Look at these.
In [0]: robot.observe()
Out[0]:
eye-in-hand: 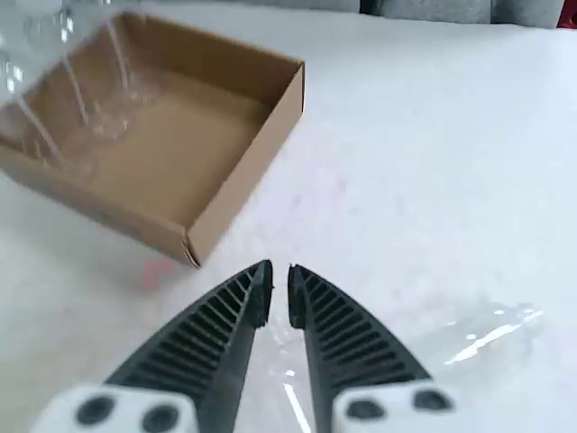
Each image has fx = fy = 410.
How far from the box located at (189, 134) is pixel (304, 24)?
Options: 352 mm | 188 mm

188 mm

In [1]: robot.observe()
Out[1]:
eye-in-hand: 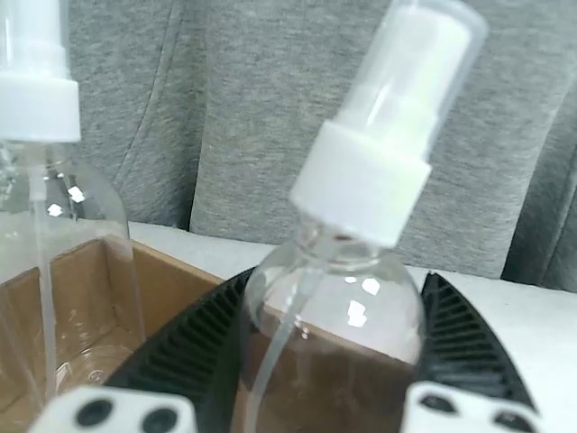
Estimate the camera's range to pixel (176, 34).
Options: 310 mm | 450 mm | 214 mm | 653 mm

214 mm

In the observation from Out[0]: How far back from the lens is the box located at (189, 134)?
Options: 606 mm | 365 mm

365 mm

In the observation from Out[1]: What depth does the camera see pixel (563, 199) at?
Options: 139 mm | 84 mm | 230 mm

230 mm

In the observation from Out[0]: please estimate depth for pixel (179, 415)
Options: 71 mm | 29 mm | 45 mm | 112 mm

71 mm

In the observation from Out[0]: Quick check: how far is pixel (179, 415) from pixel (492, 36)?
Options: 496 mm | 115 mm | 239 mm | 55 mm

496 mm

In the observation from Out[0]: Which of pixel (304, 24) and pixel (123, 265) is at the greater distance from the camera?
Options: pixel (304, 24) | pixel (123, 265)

pixel (304, 24)

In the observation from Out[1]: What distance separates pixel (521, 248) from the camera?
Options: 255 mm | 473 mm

255 mm

